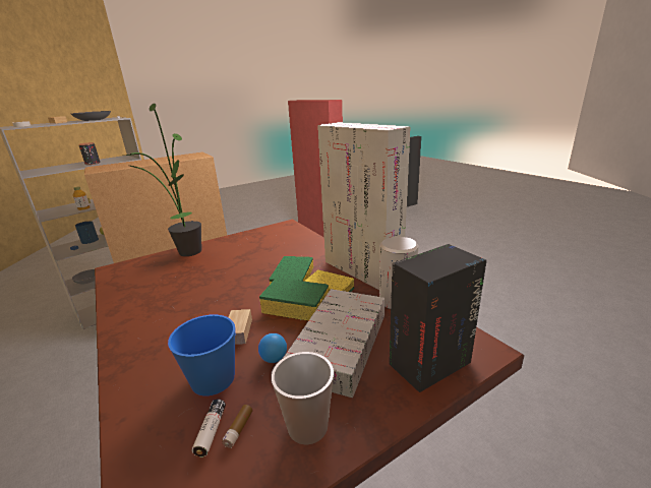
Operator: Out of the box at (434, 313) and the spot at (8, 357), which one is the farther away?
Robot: The spot at (8, 357).
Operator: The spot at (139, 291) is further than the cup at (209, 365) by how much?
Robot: 11.7 inches.
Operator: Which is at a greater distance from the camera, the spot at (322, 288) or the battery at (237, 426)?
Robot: The spot at (322, 288).
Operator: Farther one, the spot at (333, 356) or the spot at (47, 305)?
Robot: The spot at (47, 305).
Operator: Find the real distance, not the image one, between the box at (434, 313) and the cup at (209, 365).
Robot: 11.5 inches.
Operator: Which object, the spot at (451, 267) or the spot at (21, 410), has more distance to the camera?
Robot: The spot at (21, 410).
